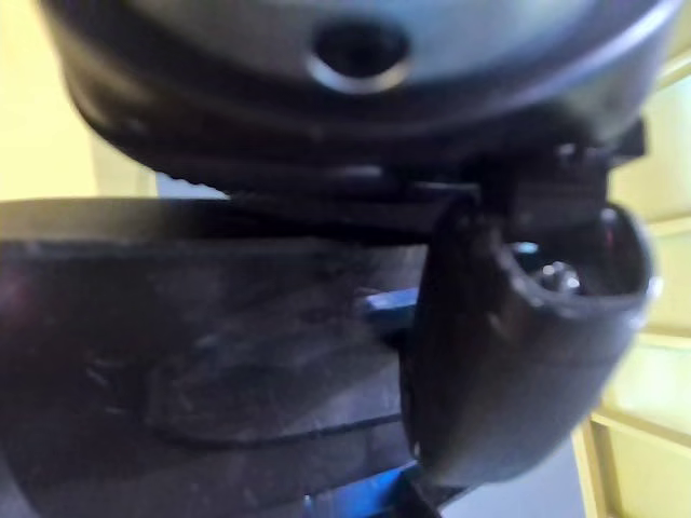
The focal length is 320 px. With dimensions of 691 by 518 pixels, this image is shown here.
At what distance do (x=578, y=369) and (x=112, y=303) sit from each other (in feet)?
0.270

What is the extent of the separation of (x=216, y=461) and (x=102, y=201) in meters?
0.070

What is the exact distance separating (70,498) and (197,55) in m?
0.097

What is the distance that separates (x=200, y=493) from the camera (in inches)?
3.37

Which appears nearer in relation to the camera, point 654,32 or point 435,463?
point 654,32

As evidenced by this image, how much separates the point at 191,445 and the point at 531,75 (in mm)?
102

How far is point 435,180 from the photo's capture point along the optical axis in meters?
0.055

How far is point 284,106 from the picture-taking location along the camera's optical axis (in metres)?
0.044

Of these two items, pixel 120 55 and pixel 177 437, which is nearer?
pixel 120 55

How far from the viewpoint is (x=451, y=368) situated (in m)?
0.062

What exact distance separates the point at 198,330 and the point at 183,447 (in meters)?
0.033

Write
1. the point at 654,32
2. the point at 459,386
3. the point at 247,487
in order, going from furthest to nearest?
1. the point at 247,487
2. the point at 459,386
3. the point at 654,32

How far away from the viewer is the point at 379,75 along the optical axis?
0.142 feet

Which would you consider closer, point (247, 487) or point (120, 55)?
point (120, 55)

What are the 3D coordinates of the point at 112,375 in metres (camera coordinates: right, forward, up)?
(-0.051, 0.067, -0.020)

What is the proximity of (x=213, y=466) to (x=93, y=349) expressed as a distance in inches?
1.73

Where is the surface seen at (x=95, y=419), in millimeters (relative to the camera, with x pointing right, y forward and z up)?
(-56, 68, -30)

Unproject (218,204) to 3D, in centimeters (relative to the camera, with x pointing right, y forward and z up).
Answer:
(-3.4, 7.8, 1.8)

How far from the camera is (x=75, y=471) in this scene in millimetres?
71

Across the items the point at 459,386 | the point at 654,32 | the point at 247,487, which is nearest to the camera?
the point at 654,32

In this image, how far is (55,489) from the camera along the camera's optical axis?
0.230 ft

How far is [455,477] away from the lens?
7.5 cm

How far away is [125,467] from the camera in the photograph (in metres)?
0.076
